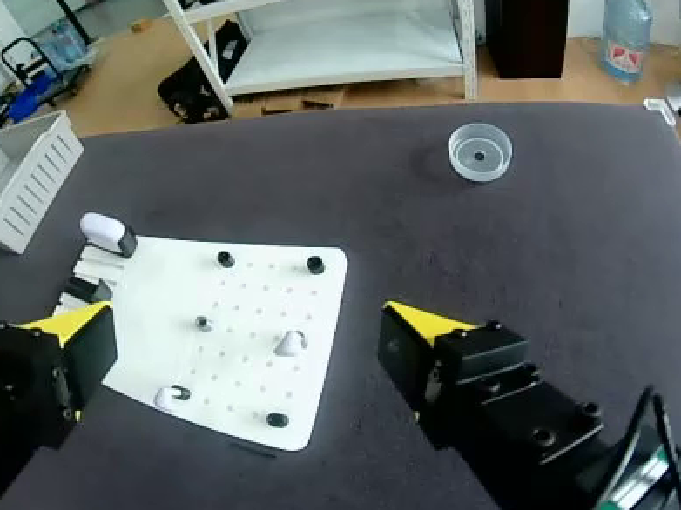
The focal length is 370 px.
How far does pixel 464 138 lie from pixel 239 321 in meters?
0.263

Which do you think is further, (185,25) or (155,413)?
(185,25)

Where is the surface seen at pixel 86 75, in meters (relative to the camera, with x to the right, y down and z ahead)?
(-2.331, -1.616, 2.519)

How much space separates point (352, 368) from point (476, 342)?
187 millimetres

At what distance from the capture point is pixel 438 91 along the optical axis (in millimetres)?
1454

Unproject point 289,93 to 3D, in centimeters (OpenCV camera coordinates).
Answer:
(-21.9, -74.9, 158.4)

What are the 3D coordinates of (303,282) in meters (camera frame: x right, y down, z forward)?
(-0.028, 0.022, 0.293)

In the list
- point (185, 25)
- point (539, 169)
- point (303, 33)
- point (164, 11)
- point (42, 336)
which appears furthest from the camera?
point (164, 11)

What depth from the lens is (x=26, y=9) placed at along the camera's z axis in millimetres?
2275

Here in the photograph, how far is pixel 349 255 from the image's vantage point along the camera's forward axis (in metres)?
0.303

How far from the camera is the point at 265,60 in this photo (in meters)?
1.570

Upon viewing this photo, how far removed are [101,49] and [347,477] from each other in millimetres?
4230

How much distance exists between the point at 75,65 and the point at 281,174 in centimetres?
342.5

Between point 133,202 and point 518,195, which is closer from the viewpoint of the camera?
point 518,195

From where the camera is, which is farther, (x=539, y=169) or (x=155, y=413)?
(x=539, y=169)

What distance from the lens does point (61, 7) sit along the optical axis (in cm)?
237.4

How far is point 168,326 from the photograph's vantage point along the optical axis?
29.2 centimetres

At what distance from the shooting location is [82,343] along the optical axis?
74 mm

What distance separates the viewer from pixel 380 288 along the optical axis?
284 millimetres

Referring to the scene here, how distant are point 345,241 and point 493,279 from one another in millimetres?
127

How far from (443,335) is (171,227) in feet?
1.102

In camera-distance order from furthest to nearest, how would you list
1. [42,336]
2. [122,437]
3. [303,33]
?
1. [303,33]
2. [122,437]
3. [42,336]

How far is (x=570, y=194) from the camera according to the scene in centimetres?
28.5
